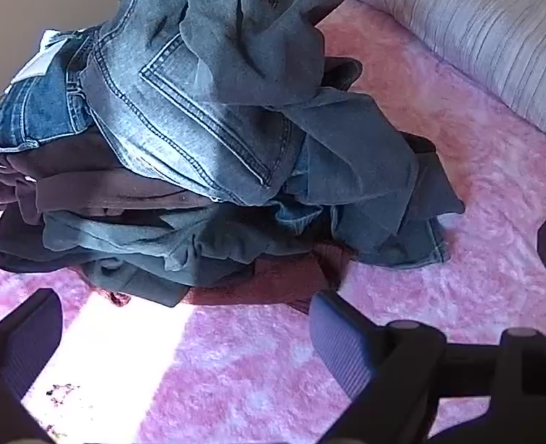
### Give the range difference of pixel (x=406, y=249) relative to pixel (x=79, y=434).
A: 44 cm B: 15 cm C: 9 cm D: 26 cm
B

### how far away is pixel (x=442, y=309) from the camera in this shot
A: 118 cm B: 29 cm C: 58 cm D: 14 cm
C

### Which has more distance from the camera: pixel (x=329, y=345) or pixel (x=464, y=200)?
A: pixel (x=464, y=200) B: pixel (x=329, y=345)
A

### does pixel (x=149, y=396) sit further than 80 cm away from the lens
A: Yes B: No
B

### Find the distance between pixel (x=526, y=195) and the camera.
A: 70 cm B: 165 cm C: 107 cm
A

